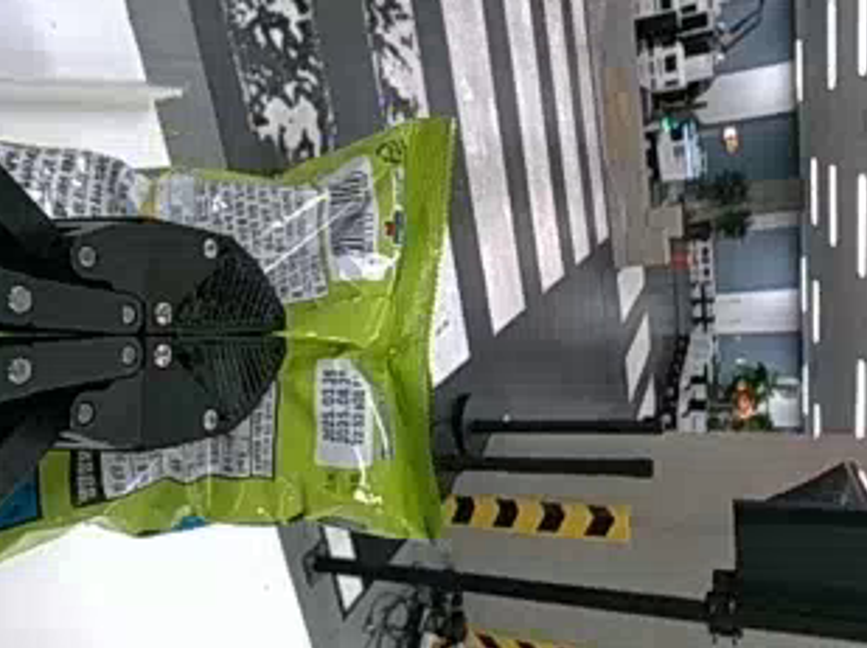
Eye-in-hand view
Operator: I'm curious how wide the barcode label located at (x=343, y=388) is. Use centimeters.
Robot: I'd say 1.6 cm.
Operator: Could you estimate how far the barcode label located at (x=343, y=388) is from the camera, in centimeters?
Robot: It's roughly 18.8 cm from the lens.
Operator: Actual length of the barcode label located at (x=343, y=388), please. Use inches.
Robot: I'd say 1.3 in.
